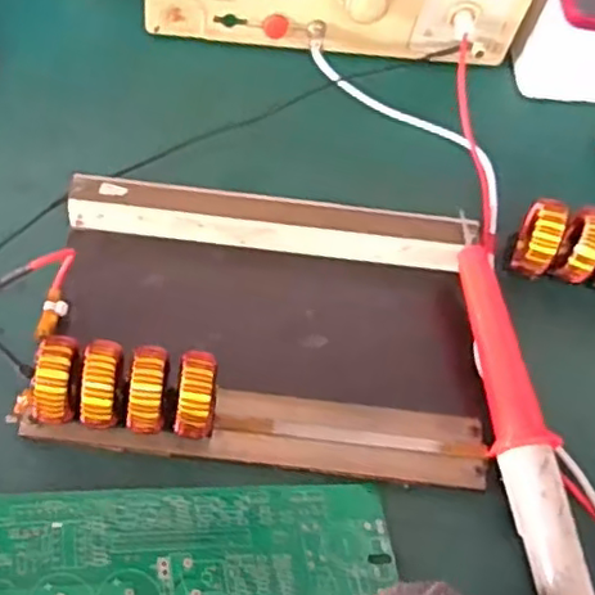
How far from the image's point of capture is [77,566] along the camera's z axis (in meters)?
0.351

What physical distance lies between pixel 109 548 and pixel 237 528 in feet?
0.248

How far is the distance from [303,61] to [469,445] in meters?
0.360

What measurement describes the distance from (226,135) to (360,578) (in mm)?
370

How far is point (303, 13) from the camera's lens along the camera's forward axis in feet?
2.114

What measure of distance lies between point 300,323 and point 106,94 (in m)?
0.271

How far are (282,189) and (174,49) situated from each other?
169 millimetres

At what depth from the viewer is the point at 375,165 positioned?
622mm

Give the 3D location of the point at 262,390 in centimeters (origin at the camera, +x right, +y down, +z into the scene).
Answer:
(-2.5, 6.4, 48.5)

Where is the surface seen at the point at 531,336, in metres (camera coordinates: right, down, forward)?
(0.168, 0.032, 0.559)

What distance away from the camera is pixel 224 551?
0.391 m

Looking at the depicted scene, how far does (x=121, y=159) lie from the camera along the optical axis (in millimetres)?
582

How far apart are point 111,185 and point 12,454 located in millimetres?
205

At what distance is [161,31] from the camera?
2.159ft

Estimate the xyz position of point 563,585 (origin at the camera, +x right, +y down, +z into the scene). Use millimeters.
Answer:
(152, 168, 422)

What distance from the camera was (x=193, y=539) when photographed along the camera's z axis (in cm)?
38.9

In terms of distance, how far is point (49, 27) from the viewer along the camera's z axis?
65.8 centimetres

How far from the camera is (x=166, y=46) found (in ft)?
2.165
